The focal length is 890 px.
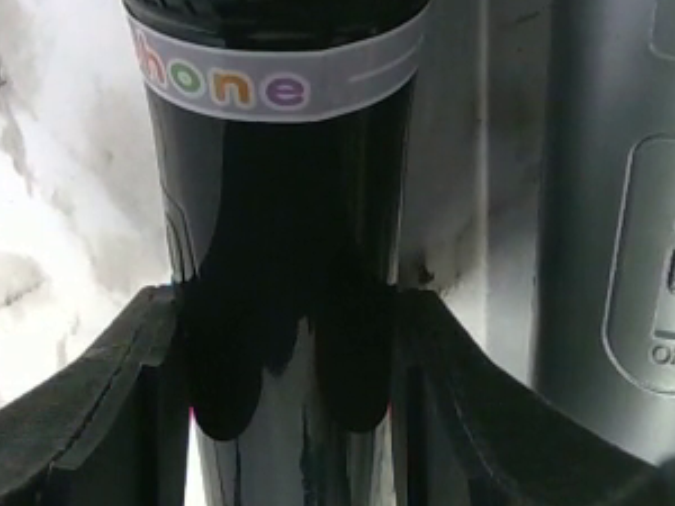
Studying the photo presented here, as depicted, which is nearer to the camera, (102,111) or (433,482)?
(433,482)

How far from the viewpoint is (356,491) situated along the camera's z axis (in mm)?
148

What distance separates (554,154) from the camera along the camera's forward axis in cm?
10.5

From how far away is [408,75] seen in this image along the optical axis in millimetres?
105

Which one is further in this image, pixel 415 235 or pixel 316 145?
pixel 415 235

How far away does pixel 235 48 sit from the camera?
0.092 meters

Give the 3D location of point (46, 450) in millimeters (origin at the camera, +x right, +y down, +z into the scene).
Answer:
(-27, 18, 83)

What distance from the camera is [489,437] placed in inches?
3.37

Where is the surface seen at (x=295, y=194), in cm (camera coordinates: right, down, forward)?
(-0.5, -0.7, 10.6)

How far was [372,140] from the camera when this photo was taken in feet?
0.345

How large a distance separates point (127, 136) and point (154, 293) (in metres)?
0.028

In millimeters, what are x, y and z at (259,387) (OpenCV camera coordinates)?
(-11, 19, 128)

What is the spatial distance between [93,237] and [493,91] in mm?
78

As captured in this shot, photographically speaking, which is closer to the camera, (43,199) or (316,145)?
(316,145)

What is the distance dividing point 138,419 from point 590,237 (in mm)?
55

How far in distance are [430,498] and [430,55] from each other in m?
0.064

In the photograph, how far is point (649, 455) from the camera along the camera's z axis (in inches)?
4.72

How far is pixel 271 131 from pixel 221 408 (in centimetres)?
5.2

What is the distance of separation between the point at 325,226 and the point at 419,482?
3.4 cm

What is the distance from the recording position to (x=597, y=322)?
10.9 centimetres

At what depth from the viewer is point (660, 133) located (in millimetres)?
91
